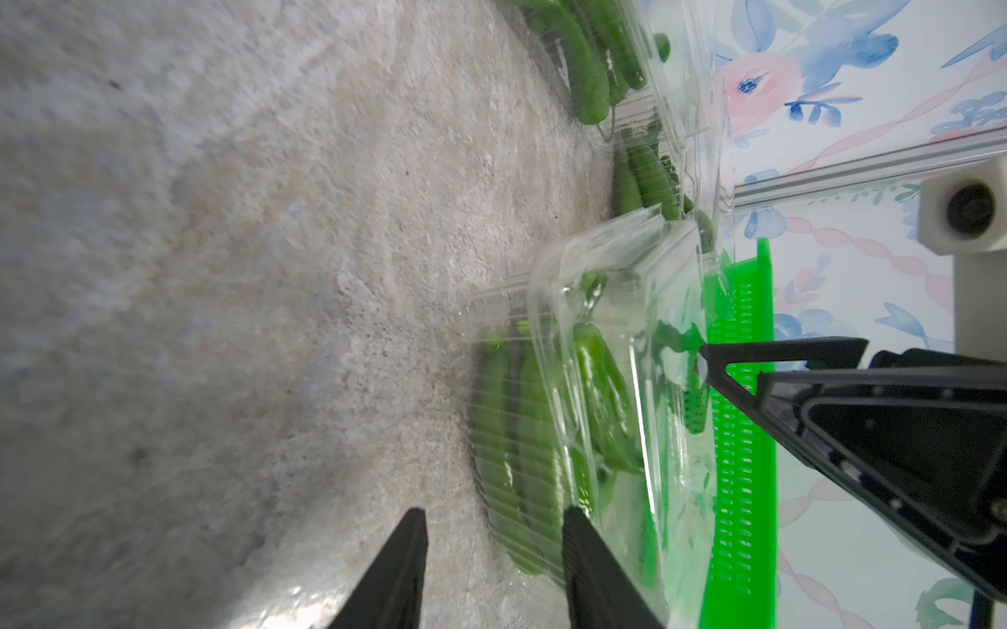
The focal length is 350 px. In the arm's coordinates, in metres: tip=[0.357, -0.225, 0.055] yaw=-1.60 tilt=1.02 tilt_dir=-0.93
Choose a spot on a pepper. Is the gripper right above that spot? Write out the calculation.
Pepper: at (494, 453)
Where the gripper would land: (403, 485)
Error right in the image ≈ 0.033 m
Error up in the image ≈ 0.006 m
Image right, in the arm's axes = (cos(yaw), sin(yaw)) = (cos(-1.60), sin(-1.60)) = (-0.029, -1.000)
Image up, in the arm's axes = (-sin(yaw), cos(yaw)) = (1.000, -0.029)
Move = error right × image right + error up × image up = 0.033 × (-0.029, -1.000) + 0.006 × (1.000, -0.029) = (0.005, -0.033) m
Goal = tip + move = (0.357, -0.225) + (0.005, -0.033) = (0.362, -0.258) m
Length of the move = √(0.005² + (-0.033)²) = 0.033 m
Lined up (within 0.02 m)? 0.033 ≥ 0.02, so no
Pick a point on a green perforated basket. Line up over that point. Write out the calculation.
Green perforated basket: at (739, 601)
Where the gripper would land: (403, 485)
Error right in the image ≈ 0.252 m
Error up in the image ≈ -0.130 m
Image right, in the arm's axes = (cos(yaw), sin(yaw)) = (cos(-1.60), sin(-1.60)) = (-0.029, -1.000)
Image up, in the arm's axes = (-sin(yaw), cos(yaw)) = (1.000, -0.029)
Move = error right × image right + error up × image up = 0.252 × (-0.029, -1.000) + (-0.130) × (1.000, -0.029) = (-0.137, -0.248) m
Goal = tip + move = (0.357, -0.225) + (-0.137, -0.248) = (0.220, -0.473) m
Length of the move = √((-0.137)² + (-0.248)²) = 0.283 m
Lined up to begin with (within 0.02 m)? 0.283 ≥ 0.02, so no
